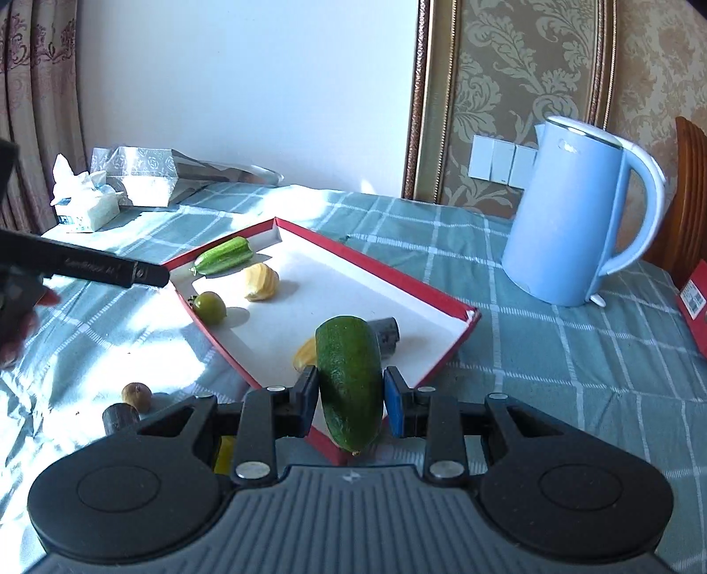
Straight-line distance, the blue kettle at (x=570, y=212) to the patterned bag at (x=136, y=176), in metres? Approximately 0.765 metres.
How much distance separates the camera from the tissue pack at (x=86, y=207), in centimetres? Approximately 47.7 centimetres.
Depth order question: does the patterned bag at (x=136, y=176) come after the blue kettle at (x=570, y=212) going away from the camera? Yes.
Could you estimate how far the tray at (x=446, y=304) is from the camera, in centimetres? Approximately 32.3 centimetres.
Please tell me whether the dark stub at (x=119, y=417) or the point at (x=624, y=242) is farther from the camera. The point at (x=624, y=242).
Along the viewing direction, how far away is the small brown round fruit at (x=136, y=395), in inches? Approximately 8.8 inches.
